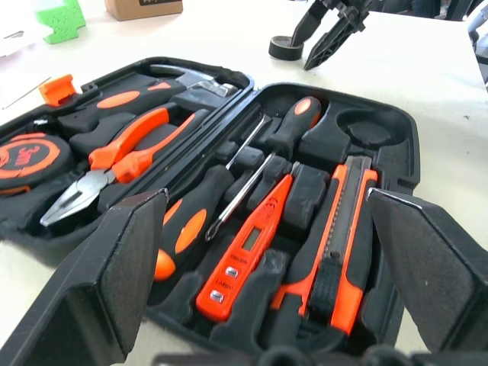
Q1. Rotate the picture so its right edge becomes the top. Is the slim orange tester @ (244, 251) now below or above the tape measure @ (27, 155)?
A1. Above

Q2. If objects are stored in an array ordered by image column, with index 0 at the left, which gets index 0: the hammer @ (194, 75) or the utility knife @ (344, 235)?
A2. The hammer

Q3. To help someone find the tape measure @ (27, 155), should I tell them to look left of the slim orange tester @ (244, 251) in the image?
A3. Yes

Q4. Would `dist(the tape measure @ (27, 155)) > dist(the hammer @ (194, 75))` evaluate to true, with dist measured from the camera?
A4. No

